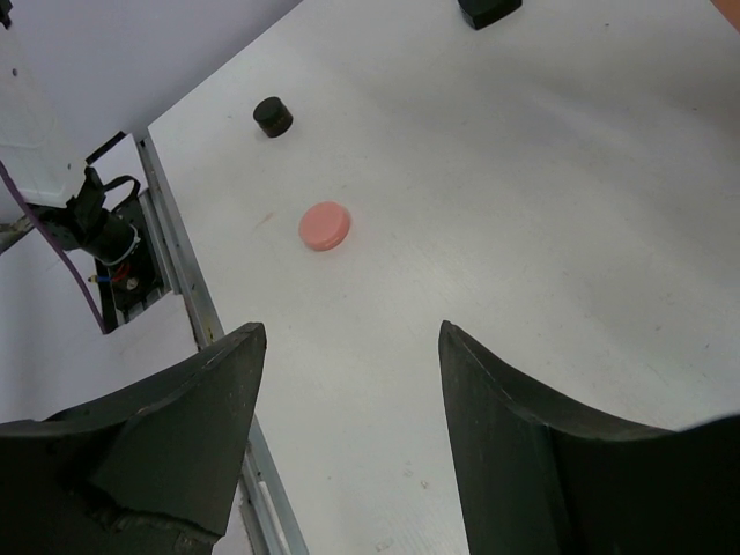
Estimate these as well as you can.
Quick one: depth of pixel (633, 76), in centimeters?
About 44 cm
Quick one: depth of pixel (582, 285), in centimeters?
About 36 cm
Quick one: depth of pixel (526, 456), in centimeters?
About 7 cm
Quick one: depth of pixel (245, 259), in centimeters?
About 54 cm
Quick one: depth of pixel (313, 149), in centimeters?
About 58 cm
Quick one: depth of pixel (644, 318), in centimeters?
About 33 cm
